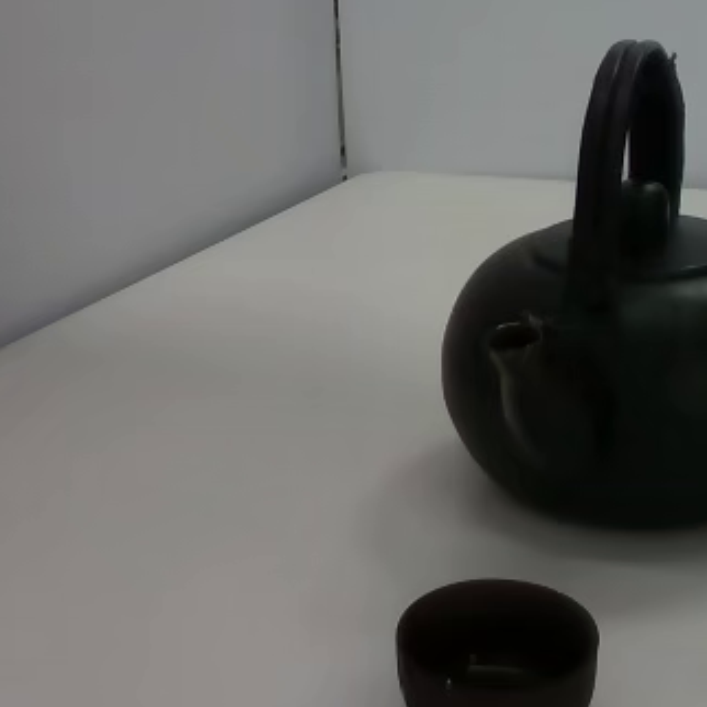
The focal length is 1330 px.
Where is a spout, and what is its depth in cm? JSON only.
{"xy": [556, 413], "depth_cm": 40.5}
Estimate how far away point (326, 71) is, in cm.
94.0
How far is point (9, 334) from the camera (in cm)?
66.1
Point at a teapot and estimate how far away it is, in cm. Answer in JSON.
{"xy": [640, 354], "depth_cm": 41.0}
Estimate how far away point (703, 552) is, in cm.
43.3
